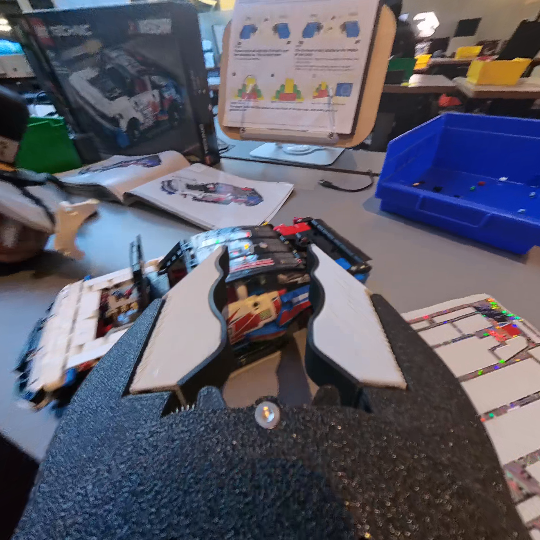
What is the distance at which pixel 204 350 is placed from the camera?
0.071 m

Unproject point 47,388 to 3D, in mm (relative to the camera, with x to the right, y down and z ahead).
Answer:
(-138, 74, 140)

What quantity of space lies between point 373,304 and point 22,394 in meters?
0.218

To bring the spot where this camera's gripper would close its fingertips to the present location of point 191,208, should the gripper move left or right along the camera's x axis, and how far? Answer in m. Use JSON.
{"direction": "left", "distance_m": 0.128}

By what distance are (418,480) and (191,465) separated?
0.043 m

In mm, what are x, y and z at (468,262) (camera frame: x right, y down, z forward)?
(246, -9, 281)

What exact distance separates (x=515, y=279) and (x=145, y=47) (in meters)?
0.676

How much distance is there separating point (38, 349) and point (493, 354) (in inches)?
14.14

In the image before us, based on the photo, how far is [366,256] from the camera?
219mm

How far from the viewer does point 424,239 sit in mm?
318

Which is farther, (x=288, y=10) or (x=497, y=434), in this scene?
(x=288, y=10)

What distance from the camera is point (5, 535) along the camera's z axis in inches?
5.74

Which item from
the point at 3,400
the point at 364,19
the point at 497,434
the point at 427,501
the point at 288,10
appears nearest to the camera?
the point at 427,501

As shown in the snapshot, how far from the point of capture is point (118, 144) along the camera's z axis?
597 millimetres

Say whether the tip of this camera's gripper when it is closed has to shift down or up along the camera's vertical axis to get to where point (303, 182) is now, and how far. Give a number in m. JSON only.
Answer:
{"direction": "up", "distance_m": 0.168}

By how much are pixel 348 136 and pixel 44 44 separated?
0.684m

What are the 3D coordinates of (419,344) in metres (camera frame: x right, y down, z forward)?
(0.048, 0.024, 0.073)

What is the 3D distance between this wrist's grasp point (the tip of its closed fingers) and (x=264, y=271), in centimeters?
3.0

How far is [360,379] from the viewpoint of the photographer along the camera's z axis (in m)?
0.063

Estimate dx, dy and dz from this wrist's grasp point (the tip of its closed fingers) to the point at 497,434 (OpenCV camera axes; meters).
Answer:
(0.154, 0.125, 0.000)

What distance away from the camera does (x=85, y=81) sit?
0.513 metres

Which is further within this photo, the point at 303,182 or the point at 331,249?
the point at 303,182

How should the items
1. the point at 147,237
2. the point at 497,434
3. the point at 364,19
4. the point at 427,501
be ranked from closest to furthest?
the point at 427,501
the point at 497,434
the point at 147,237
the point at 364,19

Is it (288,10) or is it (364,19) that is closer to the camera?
(364,19)

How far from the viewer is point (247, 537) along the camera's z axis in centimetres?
3.6

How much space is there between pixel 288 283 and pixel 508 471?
7.07 inches

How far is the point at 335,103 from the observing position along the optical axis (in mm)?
454
